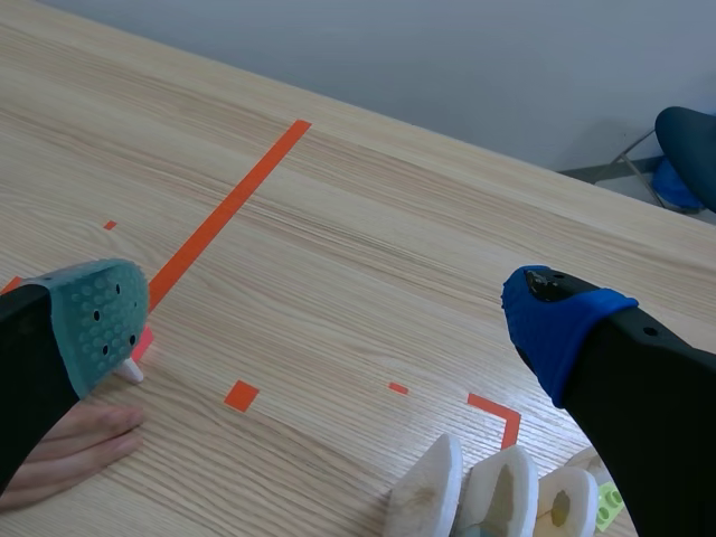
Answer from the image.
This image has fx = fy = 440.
Input: Which is the far one, the dark blue chair at [688, 151] or the bench at [369, 224]?
Output: the dark blue chair
Input: distance from camera to point [661, 159]?
Output: 1513 millimeters
Input: please estimate depth for point [319, 209]
Output: 448 millimeters
Input: Tell me the distance from the viewpoint to point [12, 435].
Output: 77 millimeters
Input: Tell me the distance from the viewpoint to point [140, 357].
Output: 332 millimeters
Input: The bench at [369, 224] to point [308, 245], how far?
Output: 68 millimeters
Input: Let me know the depth of point [565, 48].
Output: 1119 millimeters
Input: Seen from the camera, which is farther off, point [308, 245] or point [113, 112]?
Output: point [113, 112]
